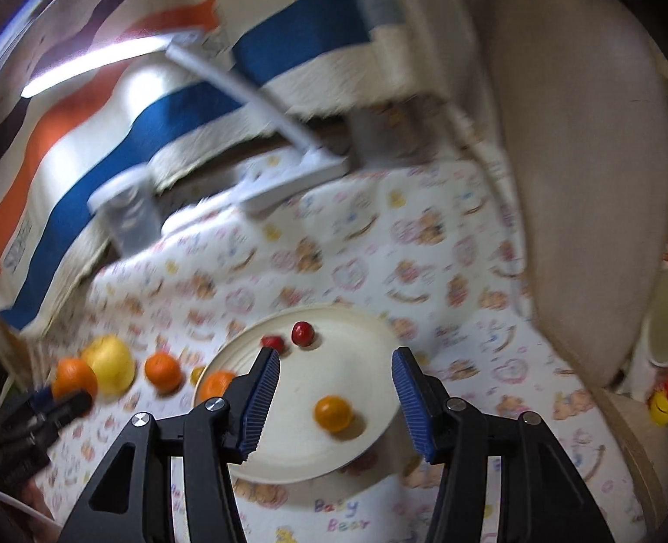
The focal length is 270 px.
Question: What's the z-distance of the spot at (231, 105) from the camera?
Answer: 11.7 in

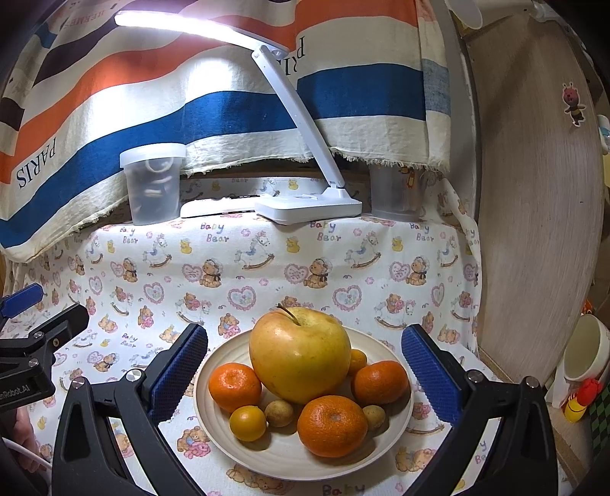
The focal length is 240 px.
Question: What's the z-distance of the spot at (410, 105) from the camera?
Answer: 7.5 in

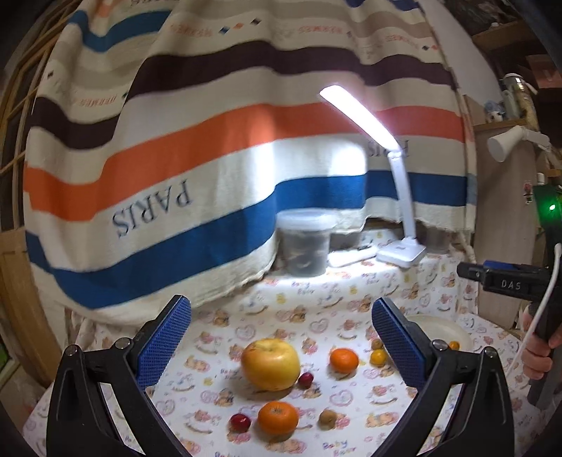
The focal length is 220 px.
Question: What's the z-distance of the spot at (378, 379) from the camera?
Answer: 10.5 in

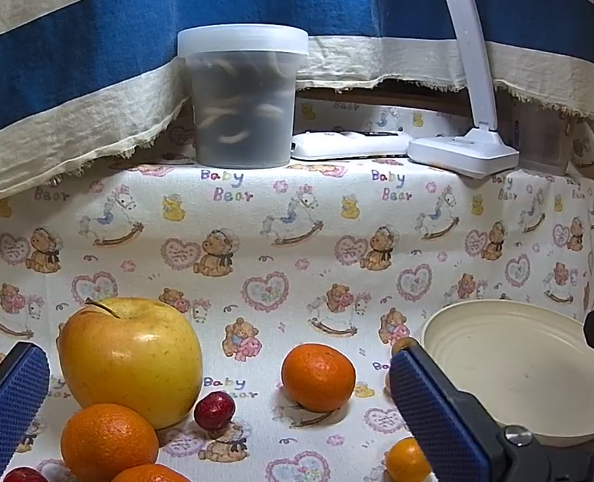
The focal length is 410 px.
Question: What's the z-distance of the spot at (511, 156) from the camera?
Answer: 14.6 in

